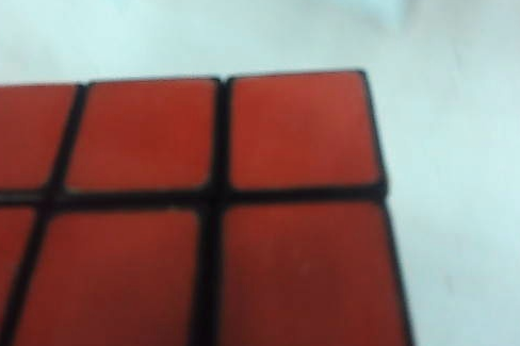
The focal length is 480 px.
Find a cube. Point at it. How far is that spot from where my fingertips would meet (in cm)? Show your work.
Where the fingertips would meet: pixel (202, 317), depth ≈ 9.6 cm
Cube: pixel (146, 227), depth ≈ 6.2 cm
Forward = object depth - fingertip depth = 6.2 - 9.6 = -3.4 cm
Right of the fingertips ≈ -0.4 cm
Down from the fingertips ≈ -2.5 cm
Distance = sqrt(forward^2 + right^2 + down^2) = sqrt((-3.4)^2 + (-0.4)^2 + (-2.5)^2) = 4.2 cm
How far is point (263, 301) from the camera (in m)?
0.055
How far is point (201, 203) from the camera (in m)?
0.064
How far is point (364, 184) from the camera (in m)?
0.065
